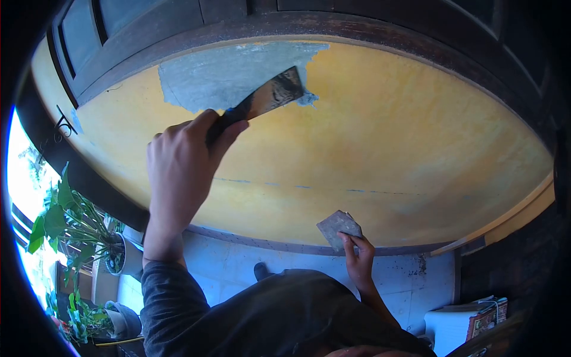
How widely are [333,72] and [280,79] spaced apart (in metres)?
0.068

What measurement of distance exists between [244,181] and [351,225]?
29.7 centimetres

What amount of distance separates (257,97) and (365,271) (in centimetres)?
40.8

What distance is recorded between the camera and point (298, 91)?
0.229m

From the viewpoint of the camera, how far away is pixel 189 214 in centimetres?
19.5

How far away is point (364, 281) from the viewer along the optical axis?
34.7 cm

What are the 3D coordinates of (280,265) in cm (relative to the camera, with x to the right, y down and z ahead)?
(-6.5, 77.7, 138.2)

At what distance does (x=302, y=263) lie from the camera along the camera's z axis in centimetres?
139.7

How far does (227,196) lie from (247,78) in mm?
426

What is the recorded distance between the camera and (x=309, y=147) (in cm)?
33.6

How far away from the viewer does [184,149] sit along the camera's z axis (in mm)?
160

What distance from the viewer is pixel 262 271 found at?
4.792ft

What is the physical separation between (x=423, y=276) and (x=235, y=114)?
1836 mm

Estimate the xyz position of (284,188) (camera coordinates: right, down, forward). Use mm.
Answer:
(-12, 42, 486)

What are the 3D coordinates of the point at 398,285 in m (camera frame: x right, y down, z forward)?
(0.934, 0.969, 1.128)

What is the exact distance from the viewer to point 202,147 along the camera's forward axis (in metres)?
0.177

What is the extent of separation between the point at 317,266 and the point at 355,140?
1.348 metres

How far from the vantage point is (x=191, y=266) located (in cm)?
142.7
